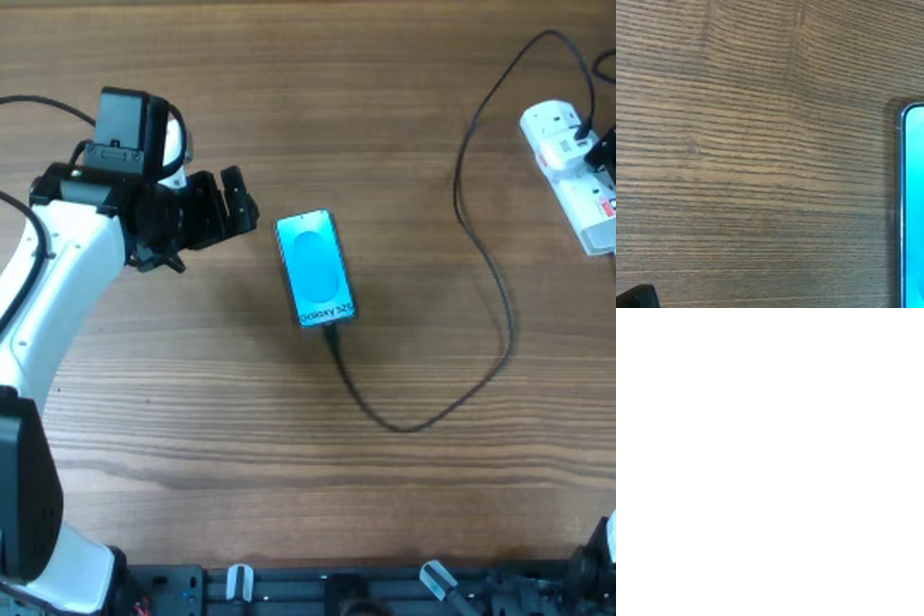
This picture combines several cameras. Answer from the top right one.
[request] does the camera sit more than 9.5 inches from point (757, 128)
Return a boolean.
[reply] False
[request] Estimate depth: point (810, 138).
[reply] 7.7 inches
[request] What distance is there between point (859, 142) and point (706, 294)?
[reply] 3.9 inches
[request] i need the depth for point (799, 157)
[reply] 7.7 inches
